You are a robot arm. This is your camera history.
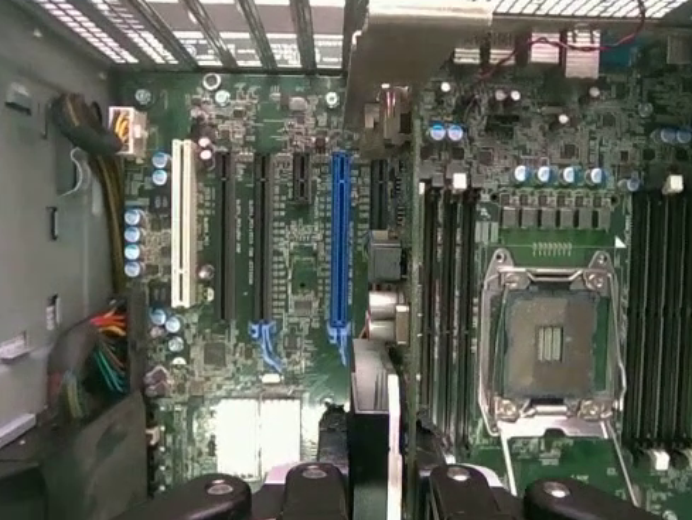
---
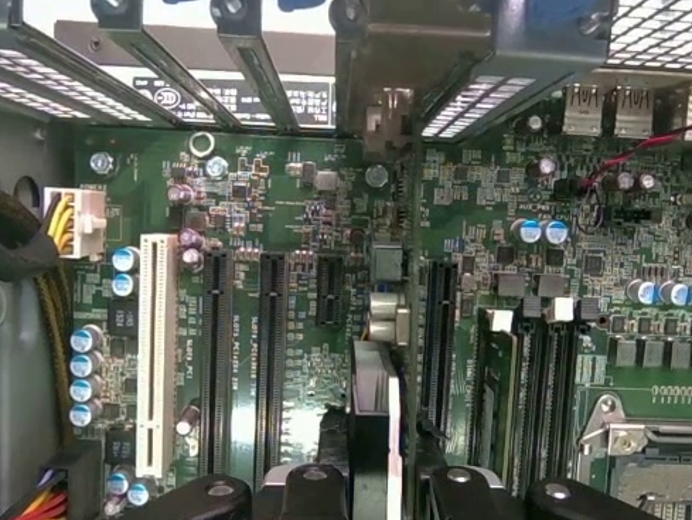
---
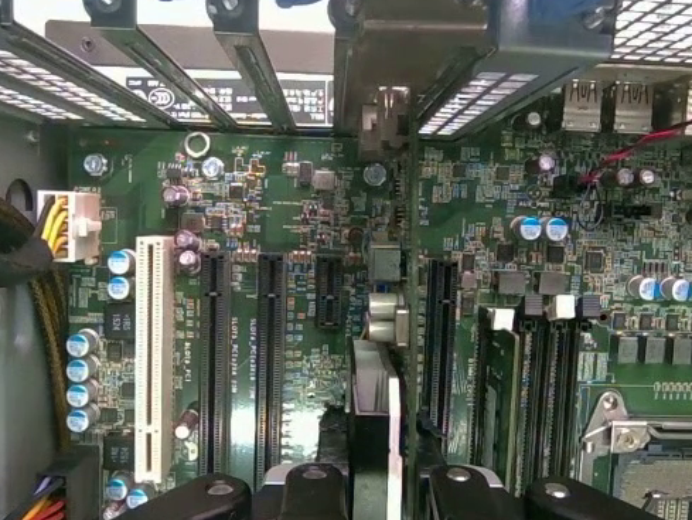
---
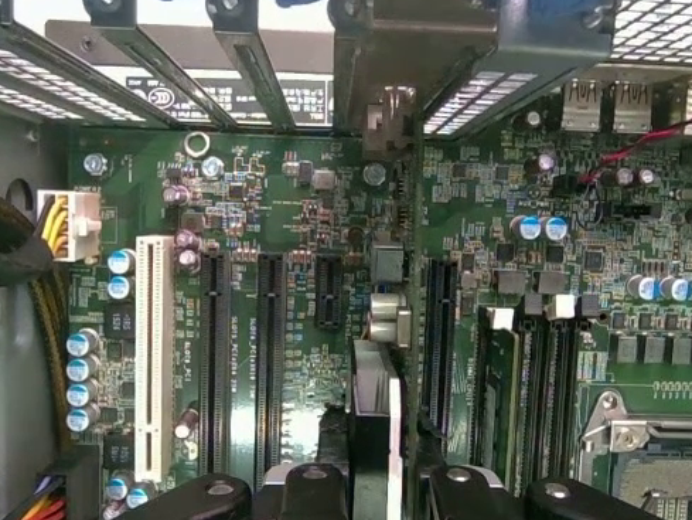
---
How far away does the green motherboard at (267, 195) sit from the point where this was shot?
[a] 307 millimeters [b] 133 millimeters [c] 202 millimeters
c
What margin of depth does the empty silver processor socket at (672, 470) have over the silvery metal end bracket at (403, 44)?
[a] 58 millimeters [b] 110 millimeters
b
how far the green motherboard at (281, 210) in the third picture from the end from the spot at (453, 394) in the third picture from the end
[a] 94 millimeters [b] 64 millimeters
a
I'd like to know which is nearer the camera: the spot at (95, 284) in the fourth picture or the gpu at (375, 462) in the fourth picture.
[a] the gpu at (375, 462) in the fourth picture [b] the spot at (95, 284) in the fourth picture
a
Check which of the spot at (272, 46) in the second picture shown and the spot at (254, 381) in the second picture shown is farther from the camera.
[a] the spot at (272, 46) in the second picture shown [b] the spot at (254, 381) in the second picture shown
b
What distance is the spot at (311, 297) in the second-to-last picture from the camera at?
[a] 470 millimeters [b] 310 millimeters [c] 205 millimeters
c
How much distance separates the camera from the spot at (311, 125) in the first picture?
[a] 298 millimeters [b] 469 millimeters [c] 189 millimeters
a
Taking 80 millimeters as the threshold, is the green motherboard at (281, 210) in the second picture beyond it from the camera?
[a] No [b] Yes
b
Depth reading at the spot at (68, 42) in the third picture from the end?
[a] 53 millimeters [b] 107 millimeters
b
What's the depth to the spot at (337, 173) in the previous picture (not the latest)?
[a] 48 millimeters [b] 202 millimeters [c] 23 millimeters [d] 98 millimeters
b
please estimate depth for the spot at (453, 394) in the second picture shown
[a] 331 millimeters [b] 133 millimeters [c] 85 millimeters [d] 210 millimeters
d
